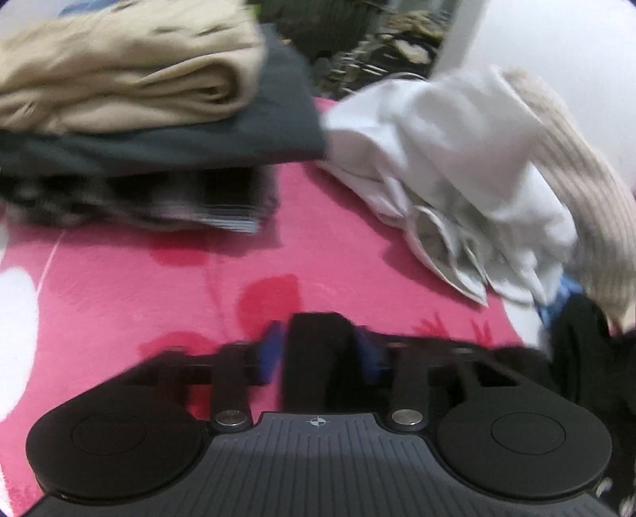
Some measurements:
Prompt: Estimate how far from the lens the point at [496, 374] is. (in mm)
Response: 72 mm

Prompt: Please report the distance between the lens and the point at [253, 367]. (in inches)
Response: 3.7 in

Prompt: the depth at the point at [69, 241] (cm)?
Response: 15.1 cm

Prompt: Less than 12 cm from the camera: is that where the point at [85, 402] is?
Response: yes

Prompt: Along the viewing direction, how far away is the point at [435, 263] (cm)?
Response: 21.2 cm

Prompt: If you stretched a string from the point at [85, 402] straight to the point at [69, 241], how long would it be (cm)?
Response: 15.8 cm

